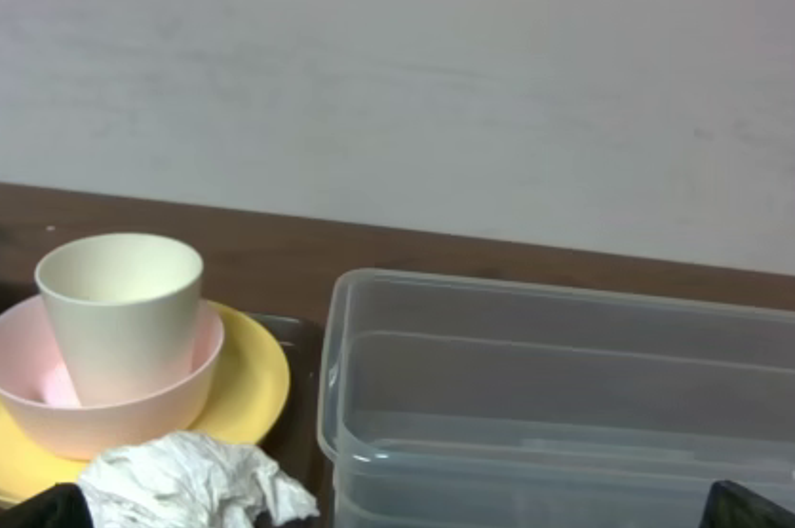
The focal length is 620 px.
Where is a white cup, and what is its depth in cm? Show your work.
Pixel: (116, 280)
Edge pixels: (107, 236), (159, 391)
Apparent size = sqrt((159 - 107)^2 + (391 - 236)^2) = 163 px
True size: about 8.6 cm
Depth = focal length * true size / apparent size = 620 * 8.6 / 163 = 32.7 cm
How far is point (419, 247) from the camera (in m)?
0.587
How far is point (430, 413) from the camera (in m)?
0.357
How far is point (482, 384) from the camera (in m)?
0.345
